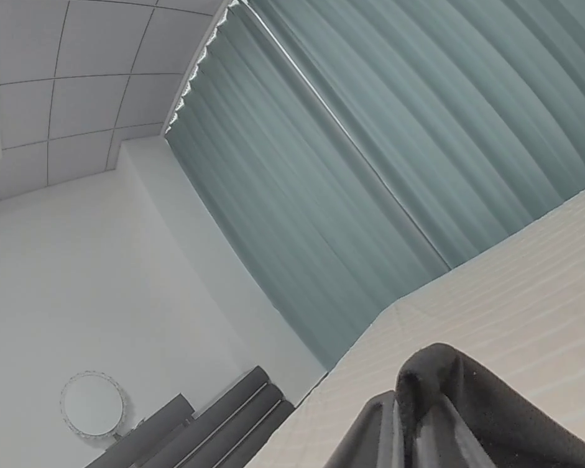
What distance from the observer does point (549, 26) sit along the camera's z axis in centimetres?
103.9

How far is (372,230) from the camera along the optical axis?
2.088 m

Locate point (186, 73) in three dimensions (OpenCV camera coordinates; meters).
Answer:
(-1.016, -1.402, 2.785)

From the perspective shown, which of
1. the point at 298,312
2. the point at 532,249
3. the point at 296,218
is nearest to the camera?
the point at 532,249

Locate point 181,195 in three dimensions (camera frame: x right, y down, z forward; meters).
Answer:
(-1.063, -0.353, 3.125)

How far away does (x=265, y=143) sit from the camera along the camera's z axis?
2.462 m

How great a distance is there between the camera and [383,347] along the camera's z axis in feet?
3.937

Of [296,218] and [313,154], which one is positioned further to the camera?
[296,218]

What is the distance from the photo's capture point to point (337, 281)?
244.1 centimetres

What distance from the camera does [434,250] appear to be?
183.6 cm

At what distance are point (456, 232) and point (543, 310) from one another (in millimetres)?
1248

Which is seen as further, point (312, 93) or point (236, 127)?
point (236, 127)

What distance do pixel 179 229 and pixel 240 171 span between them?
76.1cm

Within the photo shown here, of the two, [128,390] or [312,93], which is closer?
[312,93]

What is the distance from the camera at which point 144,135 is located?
320.8cm

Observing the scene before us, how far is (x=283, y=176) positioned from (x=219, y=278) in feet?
3.549

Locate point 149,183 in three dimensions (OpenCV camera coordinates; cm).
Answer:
(-133.9, -44.8, 301.3)

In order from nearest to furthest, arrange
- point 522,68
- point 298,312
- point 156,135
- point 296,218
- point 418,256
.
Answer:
point 522,68 → point 418,256 → point 296,218 → point 298,312 → point 156,135

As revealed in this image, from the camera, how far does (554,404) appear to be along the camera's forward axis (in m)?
0.328

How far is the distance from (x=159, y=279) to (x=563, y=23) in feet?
11.404

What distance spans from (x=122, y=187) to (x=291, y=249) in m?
1.930

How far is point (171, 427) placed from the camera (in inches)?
82.75

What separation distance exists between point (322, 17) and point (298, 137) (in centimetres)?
81.5
